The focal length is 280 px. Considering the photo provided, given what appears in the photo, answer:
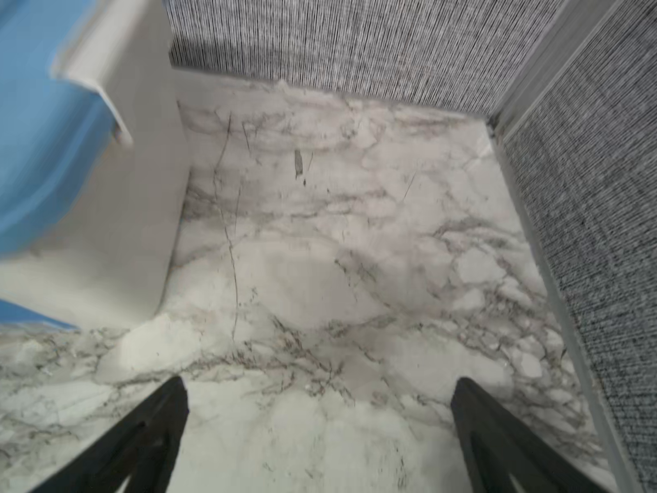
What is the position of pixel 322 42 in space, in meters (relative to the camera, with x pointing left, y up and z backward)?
(0.010, 0.290, -0.410)

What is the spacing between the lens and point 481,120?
0.446 metres

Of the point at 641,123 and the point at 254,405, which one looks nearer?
the point at 254,405

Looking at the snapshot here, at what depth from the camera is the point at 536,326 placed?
11.32 inches

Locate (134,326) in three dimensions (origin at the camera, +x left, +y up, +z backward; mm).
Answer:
(164, -63, -229)

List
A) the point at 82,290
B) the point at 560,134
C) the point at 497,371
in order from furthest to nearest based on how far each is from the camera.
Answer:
the point at 560,134
the point at 497,371
the point at 82,290

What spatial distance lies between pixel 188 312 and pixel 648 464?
447mm

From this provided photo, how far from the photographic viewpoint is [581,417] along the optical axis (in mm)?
255

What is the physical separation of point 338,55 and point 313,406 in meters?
0.446

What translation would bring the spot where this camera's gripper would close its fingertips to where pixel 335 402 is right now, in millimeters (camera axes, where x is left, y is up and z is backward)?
(-9, -72, -135)

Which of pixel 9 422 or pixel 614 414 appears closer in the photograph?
pixel 9 422

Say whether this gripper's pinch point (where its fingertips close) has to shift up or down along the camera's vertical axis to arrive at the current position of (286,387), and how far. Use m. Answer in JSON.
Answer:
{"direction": "down", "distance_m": 0.061}

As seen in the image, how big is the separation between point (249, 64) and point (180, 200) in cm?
28.1

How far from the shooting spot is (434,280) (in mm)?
292

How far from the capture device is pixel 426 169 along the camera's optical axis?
37.0 centimetres

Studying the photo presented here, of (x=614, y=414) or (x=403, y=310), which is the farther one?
(x=614, y=414)

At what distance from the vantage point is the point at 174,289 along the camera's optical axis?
25.2cm

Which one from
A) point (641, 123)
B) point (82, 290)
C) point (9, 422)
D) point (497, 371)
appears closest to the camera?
point (82, 290)

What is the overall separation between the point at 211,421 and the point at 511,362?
0.876 feet

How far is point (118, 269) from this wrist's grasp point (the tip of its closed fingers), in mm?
151

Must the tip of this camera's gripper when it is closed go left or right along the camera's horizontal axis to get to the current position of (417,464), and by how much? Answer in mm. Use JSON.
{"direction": "right", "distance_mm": 73}

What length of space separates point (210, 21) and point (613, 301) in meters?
0.615

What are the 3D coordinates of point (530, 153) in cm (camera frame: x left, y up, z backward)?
(-31.8, 13.8, -44.1)

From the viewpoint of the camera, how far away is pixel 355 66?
0.434 metres

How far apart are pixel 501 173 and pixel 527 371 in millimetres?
246

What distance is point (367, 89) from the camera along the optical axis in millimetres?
460

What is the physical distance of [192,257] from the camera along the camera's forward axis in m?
0.268
